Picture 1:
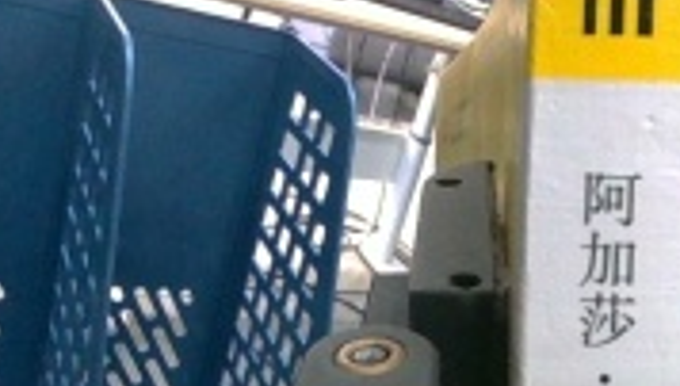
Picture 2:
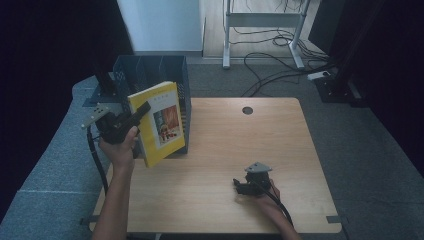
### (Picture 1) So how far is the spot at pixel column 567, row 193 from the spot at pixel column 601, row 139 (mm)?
5

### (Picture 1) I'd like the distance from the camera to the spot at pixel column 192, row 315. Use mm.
435

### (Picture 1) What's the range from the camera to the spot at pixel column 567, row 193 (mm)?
69

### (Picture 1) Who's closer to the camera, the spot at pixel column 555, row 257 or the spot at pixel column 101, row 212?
spot at pixel column 555, row 257

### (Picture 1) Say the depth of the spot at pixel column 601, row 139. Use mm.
68

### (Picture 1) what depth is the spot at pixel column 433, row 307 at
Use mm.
84

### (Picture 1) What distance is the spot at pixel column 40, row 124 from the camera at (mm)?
371

